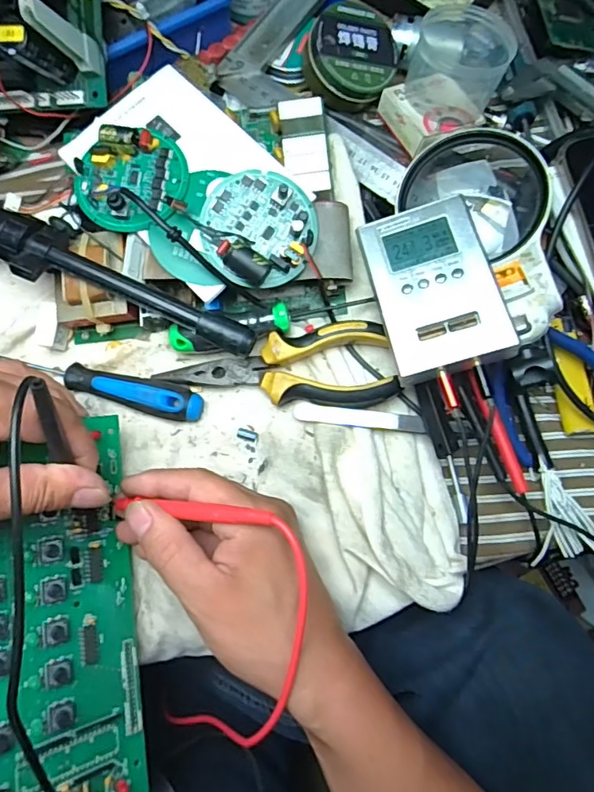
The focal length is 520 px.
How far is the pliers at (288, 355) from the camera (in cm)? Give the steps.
Edges: (154, 377), (397, 377)
Real span parallel to the image plane ≈ 15.5 cm
Apparent span = 397 − 154 = 243 px
Distance from the camera = focal length × real span / apparent span = 520 × 15.5 / 243 = 33.2 cm
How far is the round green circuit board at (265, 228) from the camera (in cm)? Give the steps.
Edges: (198, 221), (317, 222)
Real span parallel to the image plane ≈ 7.4 cm
Apparent span = √((317 − 198)² + (222 − 221)²) = 119 px
Distance from the camera = focal length × real span / apparent span = 520 × 7.4 / 119 = 32.3 cm
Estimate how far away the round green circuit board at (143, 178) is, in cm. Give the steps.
Edges: (74, 178), (190, 177)
Real span parallel to the image plane ≈ 7.2 cm
Apparent span = √((190 − 74)² + (178 − 177)²) = 116 px
Distance from the camera = focal length × real span / apparent span = 520 × 7.2 / 116 = 32.3 cm
